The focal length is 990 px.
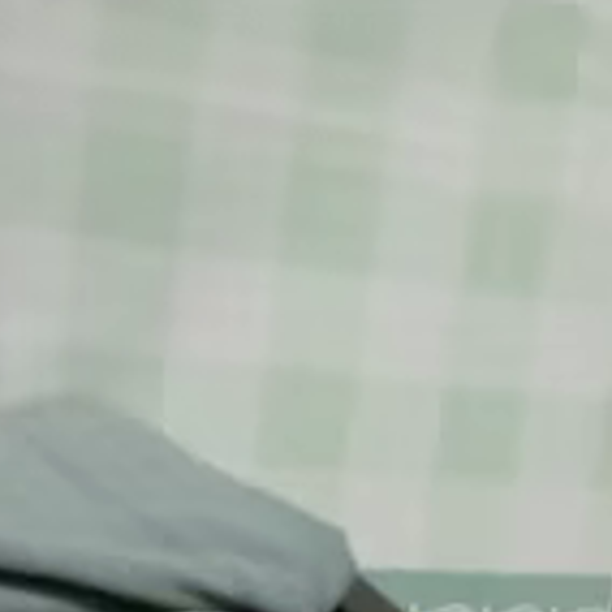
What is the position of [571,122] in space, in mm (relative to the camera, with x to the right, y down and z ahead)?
(119, -82, 456)

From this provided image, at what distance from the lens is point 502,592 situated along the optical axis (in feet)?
1.475

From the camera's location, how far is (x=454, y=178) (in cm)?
43.9

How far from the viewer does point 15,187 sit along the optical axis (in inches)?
14.87

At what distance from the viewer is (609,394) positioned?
1.539 feet

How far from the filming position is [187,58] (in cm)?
39.8

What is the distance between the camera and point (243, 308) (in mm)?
408

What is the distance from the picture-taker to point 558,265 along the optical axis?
456mm

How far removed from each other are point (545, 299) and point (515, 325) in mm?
19

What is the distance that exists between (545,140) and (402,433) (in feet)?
0.480

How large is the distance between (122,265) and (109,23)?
0.091 m

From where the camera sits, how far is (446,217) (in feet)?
1.436

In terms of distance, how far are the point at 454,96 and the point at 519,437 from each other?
0.155 metres

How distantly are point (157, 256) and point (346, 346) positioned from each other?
0.293ft

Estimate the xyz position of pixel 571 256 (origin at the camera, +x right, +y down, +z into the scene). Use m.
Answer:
(0.122, -0.022, 0.458)

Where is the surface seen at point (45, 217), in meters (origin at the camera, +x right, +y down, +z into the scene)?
(-0.099, -0.033, 0.382)

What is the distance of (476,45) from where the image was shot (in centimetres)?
44.0

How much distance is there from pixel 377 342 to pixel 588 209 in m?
0.120
